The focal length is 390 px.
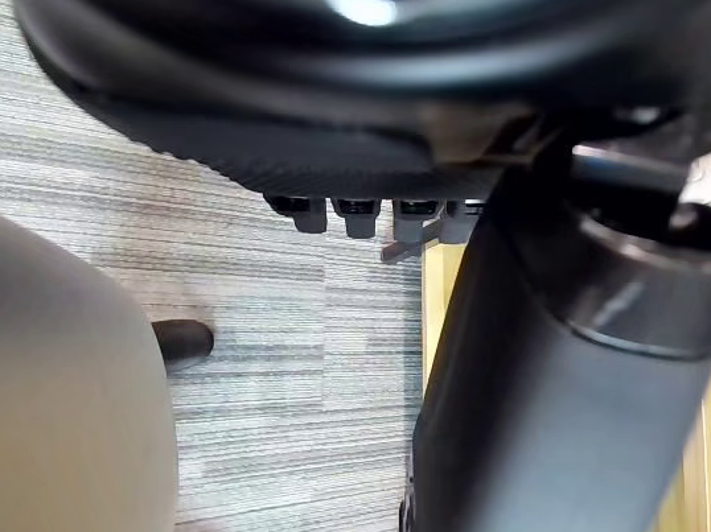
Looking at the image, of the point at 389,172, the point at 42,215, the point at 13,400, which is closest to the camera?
the point at 389,172

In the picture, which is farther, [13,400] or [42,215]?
[42,215]

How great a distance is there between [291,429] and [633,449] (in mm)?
585

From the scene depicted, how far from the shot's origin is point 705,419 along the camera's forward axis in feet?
0.730

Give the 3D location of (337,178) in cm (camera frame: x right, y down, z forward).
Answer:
(-0.3, -1.4, 6.4)

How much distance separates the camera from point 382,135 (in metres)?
0.042

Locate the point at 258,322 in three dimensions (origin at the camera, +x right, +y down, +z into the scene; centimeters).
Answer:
(-13.7, 8.1, 57.0)

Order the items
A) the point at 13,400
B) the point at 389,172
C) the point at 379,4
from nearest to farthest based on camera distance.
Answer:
the point at 379,4 < the point at 389,172 < the point at 13,400

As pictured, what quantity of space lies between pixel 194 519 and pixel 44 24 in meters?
0.611

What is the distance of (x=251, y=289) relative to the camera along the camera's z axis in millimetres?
573

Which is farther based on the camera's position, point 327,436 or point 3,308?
point 327,436

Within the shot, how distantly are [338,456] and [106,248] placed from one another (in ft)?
1.387

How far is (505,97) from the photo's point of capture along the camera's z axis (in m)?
0.035

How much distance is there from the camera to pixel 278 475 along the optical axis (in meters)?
0.553

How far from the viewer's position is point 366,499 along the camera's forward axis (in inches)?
23.22

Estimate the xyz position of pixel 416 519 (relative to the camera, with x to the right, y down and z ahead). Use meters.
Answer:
(0.010, 0.043, 0.064)

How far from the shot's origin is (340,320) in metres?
0.611

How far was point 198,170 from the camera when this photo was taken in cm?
56.9

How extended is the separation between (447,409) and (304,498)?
0.604m

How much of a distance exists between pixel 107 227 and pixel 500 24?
58.9cm

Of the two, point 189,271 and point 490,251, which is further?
point 189,271

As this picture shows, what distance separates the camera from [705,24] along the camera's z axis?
3.1 centimetres

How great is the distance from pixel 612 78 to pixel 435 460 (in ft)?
0.164
